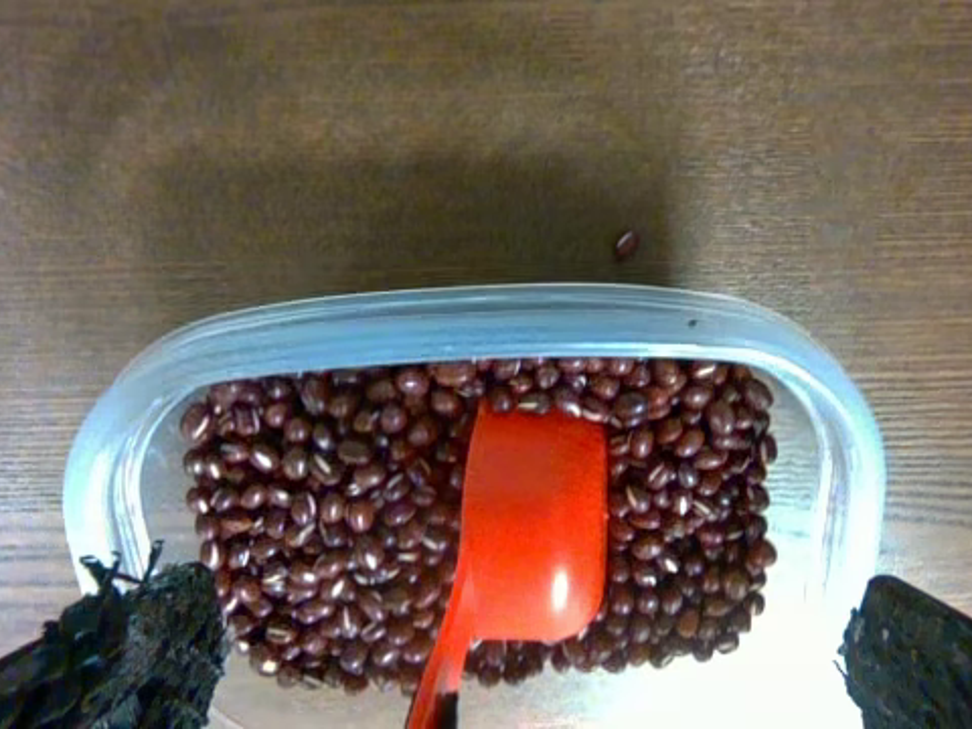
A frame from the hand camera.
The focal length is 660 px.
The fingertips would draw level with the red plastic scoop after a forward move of 3.6 centimeters.
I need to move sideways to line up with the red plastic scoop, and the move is 0.3 centimeters left.
